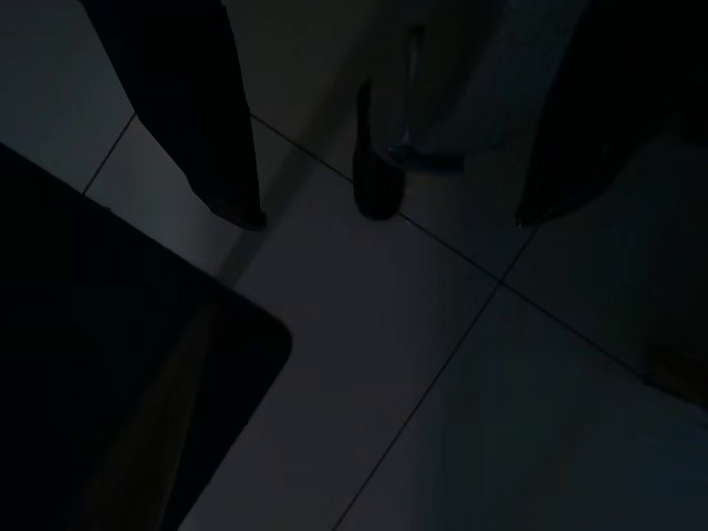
1. What's the camera's distance to the tiled floor at 365,364?
A. 25.6 inches
B. 44.1 inches
C. 75.8 inches
D. 130.4 inches
A.
2. What's the camera's distance to the surface at 106,159?
A. 12.2 inches
B. 17.3 inches
C. 34.8 inches
D. 24.5 inches
D.
3. What's the camera's distance to the surface at 653,358?
A. 25.7 inches
B. 38.7 inches
A.
4. What's the camera's distance to the surface at 465,273?
A. 52.1 inches
B. 25.2 inches
B.
5. What's the camera's distance to the surface at 404,454?
A. 55.9 inches
B. 26.3 inches
B.
